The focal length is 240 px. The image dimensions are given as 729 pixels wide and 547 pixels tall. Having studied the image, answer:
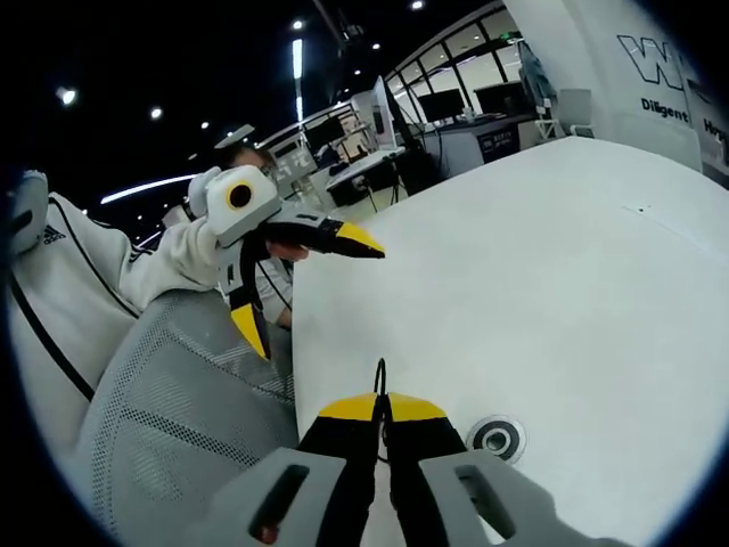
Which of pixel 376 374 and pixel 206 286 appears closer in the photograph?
pixel 376 374

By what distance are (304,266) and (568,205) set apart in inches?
21.19

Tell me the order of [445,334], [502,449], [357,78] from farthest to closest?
[357,78], [445,334], [502,449]

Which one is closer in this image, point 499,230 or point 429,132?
point 499,230

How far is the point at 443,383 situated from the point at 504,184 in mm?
463

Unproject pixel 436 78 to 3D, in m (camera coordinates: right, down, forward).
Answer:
(1.105, -3.755, 3.211)

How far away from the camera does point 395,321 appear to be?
271 mm

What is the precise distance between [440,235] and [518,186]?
23.4 centimetres

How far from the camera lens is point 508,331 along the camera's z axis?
0.649 ft

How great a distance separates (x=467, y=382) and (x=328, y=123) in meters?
3.78

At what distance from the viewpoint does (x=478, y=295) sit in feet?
0.82

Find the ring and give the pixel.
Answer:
[381,378]

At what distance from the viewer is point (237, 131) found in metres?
3.54

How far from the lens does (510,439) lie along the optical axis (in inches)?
4.37

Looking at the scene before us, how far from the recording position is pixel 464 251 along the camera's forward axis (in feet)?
1.06

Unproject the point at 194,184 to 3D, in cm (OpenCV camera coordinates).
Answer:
(-18.9, -9.9, 18.0)

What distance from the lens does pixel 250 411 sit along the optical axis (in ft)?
0.71

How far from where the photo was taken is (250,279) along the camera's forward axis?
0.21m
